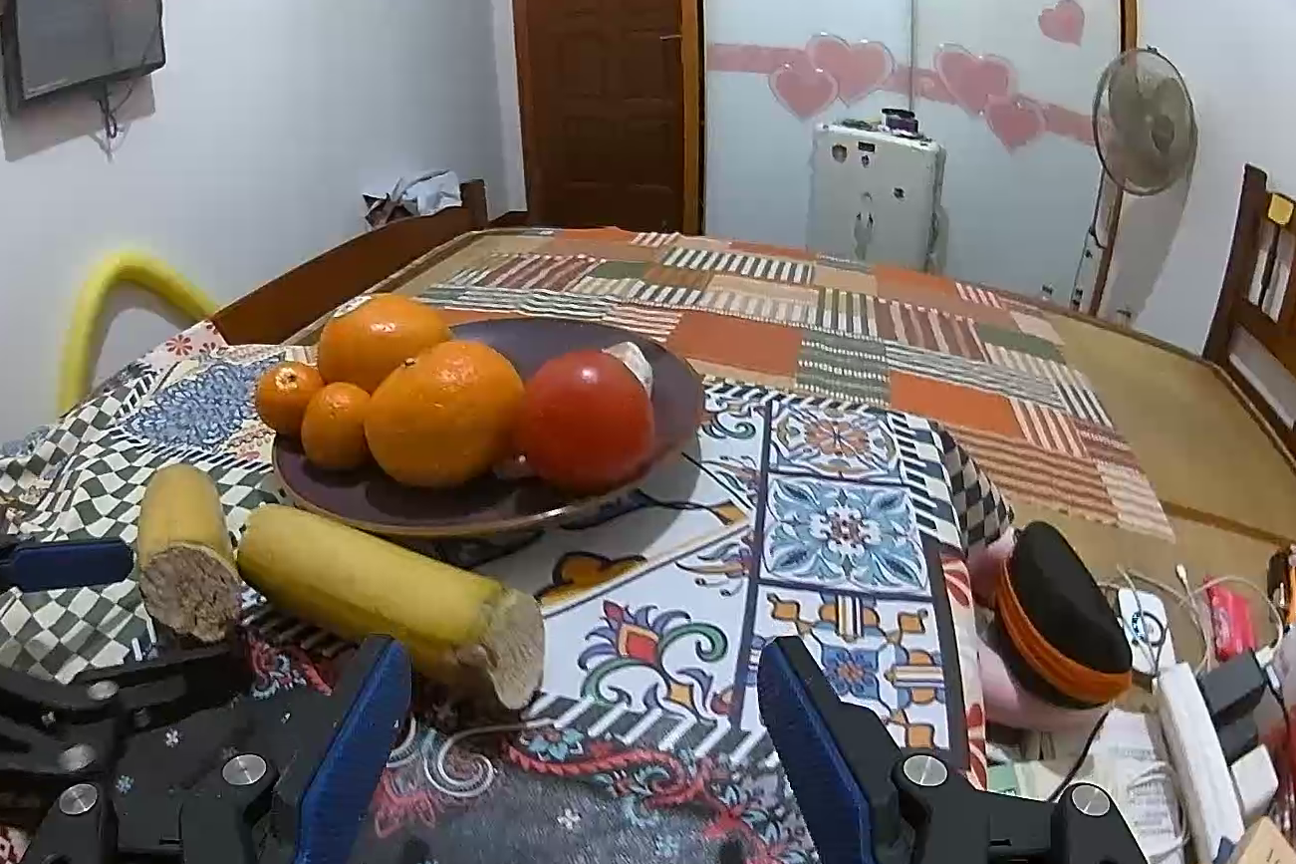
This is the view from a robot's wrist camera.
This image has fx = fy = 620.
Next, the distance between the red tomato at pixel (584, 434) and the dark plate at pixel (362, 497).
4 inches

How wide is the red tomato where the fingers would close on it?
2 inches

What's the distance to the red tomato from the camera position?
8 inches

